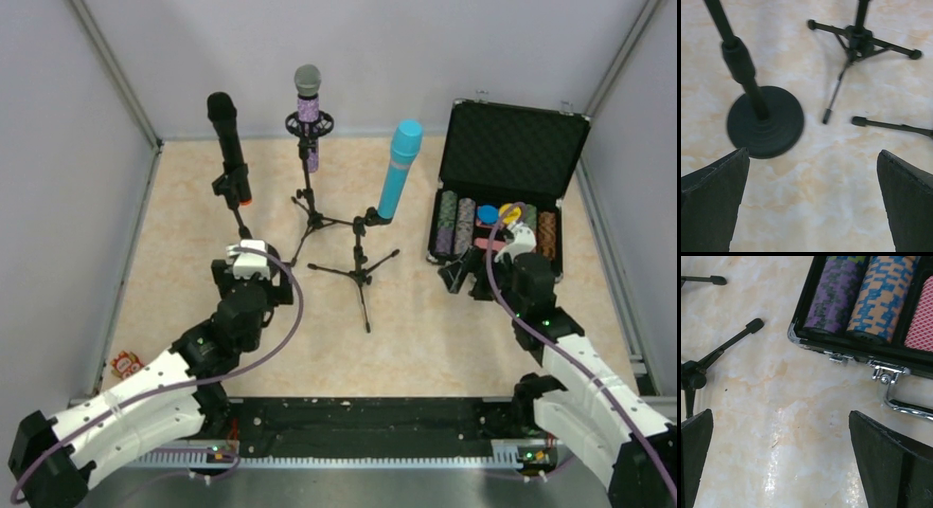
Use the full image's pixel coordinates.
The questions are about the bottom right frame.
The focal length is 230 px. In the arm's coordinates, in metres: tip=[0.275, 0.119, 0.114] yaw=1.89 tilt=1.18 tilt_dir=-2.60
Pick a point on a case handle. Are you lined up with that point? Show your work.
Case handle: at (931, 417)
Going straight down, the gripper lands at: (828, 425)
Offset right in the picture ≈ 0.091 m
Offset up in the picture ≈ 0.001 m
Picture right, in the arm's axes = (cos(yaw), sin(yaw)) = (cos(1.89), sin(1.89)) = (-0.314, 0.949)
Picture up, in the arm's axes = (-sin(yaw), cos(yaw)) = (-0.949, -0.314)
Move = offset right × picture right + offset up × picture up = 0.091 × (-0.314, 0.949) + 0.001 × (-0.949, -0.314) = (-0.030, 0.086) m
Goal = tip + move = (0.275, 0.119) + (-0.030, 0.086) = (0.245, 0.205) m
Length of the move = √((-0.030)² + 0.086²) = 0.091 m
Lined up (within 0.02 m)? 0.091 ≥ 0.02, so no
